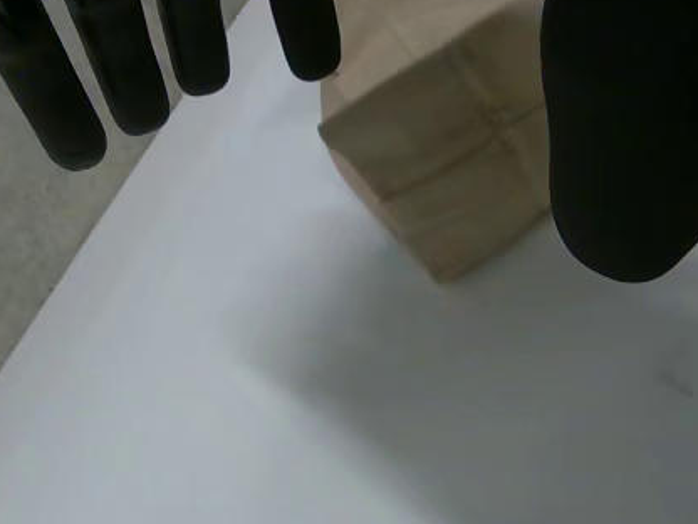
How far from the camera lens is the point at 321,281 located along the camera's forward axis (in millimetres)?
300

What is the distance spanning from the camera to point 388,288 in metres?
0.27

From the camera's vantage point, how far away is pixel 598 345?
0.19m

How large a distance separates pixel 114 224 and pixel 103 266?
0.146ft

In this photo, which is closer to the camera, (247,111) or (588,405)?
(588,405)

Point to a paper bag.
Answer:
(442,155)

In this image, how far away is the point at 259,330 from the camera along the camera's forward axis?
31.0 cm

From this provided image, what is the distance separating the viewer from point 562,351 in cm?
19.9

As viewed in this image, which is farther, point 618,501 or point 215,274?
point 215,274

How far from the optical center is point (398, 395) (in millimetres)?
231

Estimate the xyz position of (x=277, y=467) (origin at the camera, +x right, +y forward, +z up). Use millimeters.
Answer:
(-27, 247, -77)

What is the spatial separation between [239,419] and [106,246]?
288 millimetres

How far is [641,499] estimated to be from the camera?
6.37 inches

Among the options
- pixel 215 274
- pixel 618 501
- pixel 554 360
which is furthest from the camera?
pixel 215 274

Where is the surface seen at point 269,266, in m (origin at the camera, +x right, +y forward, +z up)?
(-0.041, 0.339, -0.002)

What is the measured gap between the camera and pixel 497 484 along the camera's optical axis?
0.19 m

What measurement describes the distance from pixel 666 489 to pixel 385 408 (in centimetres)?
9.4

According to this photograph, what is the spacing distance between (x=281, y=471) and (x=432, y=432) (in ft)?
0.21
